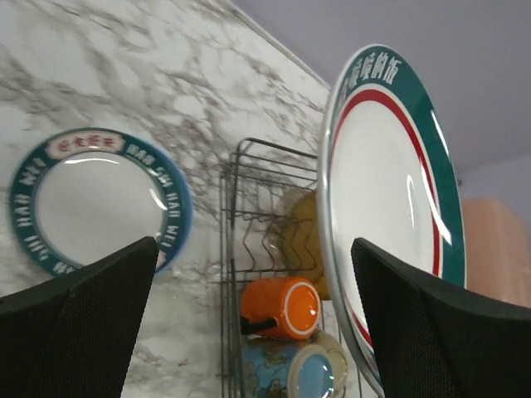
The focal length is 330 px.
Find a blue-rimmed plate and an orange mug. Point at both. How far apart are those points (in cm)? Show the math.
Blue-rimmed plate: at (100, 200), depth ≈ 39.8 cm
Orange mug: at (282, 308), depth ≈ 42.3 cm
Offset across the image ≈ 26.5 cm
Depth offset = 42.3 - 39.8 = 2.5 cm
Total distance = √(offset across the image² + depth offset²) = √(26.5² + 2.5²) = 26.6 cm
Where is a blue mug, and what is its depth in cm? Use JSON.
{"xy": [299, 368], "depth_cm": 38.0}
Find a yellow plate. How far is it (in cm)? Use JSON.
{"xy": [303, 240], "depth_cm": 55.0}
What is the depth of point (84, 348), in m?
0.09
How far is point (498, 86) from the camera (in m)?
0.72
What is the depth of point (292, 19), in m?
0.67
